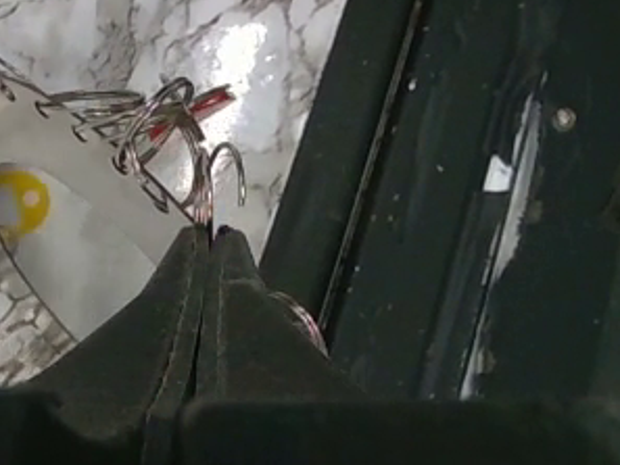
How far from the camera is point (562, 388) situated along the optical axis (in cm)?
36.8

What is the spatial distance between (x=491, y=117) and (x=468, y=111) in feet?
0.038

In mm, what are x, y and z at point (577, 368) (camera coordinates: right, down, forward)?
(115, 58, 371)

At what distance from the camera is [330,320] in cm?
33.0

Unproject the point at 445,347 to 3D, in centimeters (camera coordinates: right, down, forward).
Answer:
(5.5, 4.6, 34.7)

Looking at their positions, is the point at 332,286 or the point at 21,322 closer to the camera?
the point at 21,322

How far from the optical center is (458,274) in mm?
350

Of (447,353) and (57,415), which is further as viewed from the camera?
(447,353)

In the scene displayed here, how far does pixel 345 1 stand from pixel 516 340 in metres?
0.160

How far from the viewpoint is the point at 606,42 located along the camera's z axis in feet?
1.254

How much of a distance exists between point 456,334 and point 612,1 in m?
0.175

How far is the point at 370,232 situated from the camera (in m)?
0.336

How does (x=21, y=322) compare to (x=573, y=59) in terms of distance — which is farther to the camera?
(x=573, y=59)

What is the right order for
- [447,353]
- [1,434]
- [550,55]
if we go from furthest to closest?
[550,55], [447,353], [1,434]

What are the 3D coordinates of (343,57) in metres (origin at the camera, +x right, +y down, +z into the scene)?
(0.014, -0.072, 0.333)

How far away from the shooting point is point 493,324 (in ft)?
1.163

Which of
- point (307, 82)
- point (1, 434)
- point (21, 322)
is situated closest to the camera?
point (1, 434)

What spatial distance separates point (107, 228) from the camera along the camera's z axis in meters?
0.290

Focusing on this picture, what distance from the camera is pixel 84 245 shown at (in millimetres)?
288

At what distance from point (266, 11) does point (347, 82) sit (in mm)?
45

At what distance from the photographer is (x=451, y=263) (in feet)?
1.147

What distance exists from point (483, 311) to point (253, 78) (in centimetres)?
13.7

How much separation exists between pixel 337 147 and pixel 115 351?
0.817 feet
